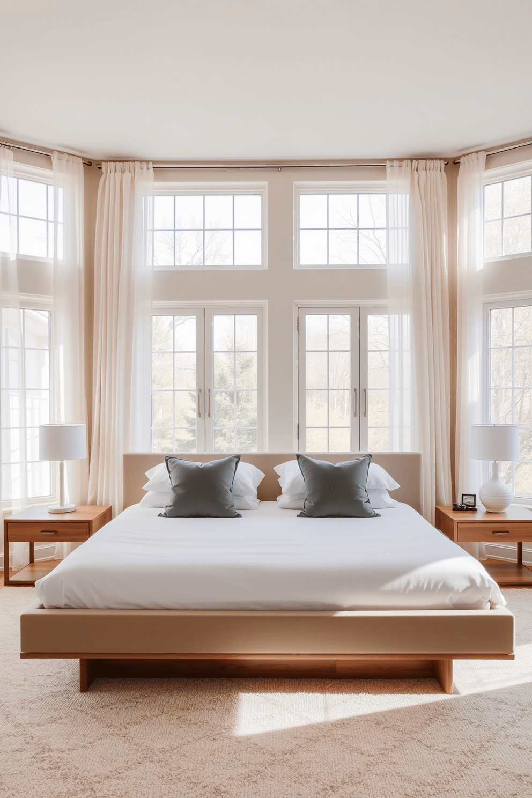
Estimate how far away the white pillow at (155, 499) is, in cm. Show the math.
Endpoints: (141, 500), (170, 500)
Real span: about 20.6 cm
Apparent span = 170 - 141 = 29 px
Focal length: about 550 px
Depth = focal length * real span / apparent span = 550 * 20.6 / 29 = 390.7 cm
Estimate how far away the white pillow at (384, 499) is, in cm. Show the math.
Endpoints: (369, 503), (397, 501)
Real span: about 19.4 cm
Apparent span = sqrt((397 - 369)^2 + (503 - 501)^2) = 28 px
Depth = focal length * real span / apparent span = 550 * 19.4 / 28 = 381.1 cm
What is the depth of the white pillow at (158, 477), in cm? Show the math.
Endpoints: (163, 462), (162, 491)
Real span: about 21.0 cm
Apparent span = sqrt((163 - 162)^2 + (491 - 462)^2) = 29 px
Depth = focal length * real span / apparent span = 550 * 21.0 / 29 = 398.3 cm
